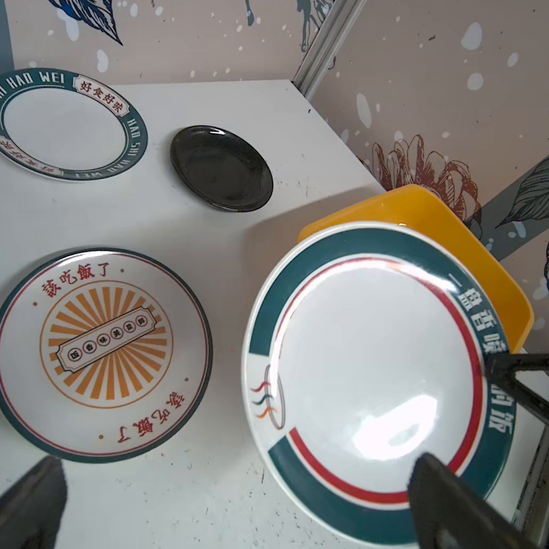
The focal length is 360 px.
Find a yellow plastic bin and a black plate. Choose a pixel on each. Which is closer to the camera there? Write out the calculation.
Yellow plastic bin: pixel (411, 207), depth ≈ 58.4 cm
Black plate: pixel (219, 165), depth ≈ 51.3 cm
Compare the depths: 51.3 < 58.4
Closer to the camera: black plate
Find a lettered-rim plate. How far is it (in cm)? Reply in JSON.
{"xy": [23, 80], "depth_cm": 43.4}
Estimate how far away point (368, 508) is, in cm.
20.8
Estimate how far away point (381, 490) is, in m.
0.215
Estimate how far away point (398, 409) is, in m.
0.239
